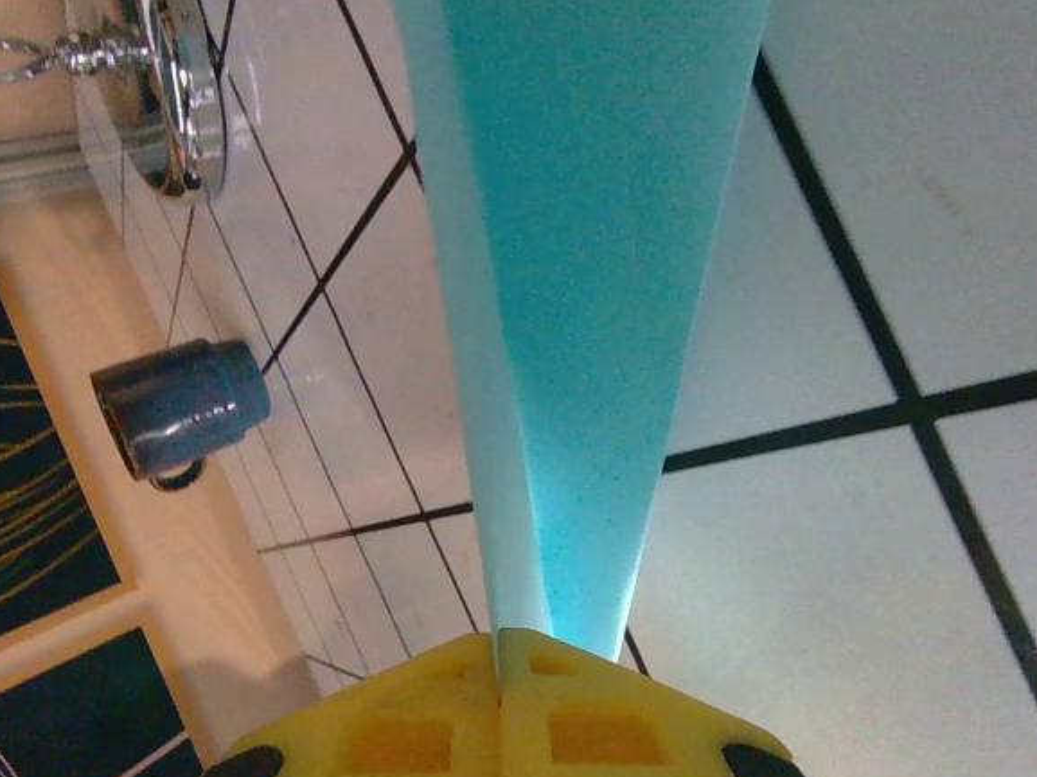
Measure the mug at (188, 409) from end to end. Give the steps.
Real size ≈ 8.2 cm
Edges: (115, 439), (263, 380)
Size in the image = √((263 - 115)² + (439 - 380)²) = 159 px
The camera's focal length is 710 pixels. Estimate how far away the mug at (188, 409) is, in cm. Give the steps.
Depth = focal length × real size / size in the image = 710 × 8.2 / 159 = 36.6 cm
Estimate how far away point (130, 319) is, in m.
0.69
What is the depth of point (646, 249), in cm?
13.3
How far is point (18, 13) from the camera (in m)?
0.52
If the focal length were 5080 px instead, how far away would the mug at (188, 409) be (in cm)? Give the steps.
Depth = focal length × real size / size in the image = 5080 × 8.2 / 159 = 262.0 cm
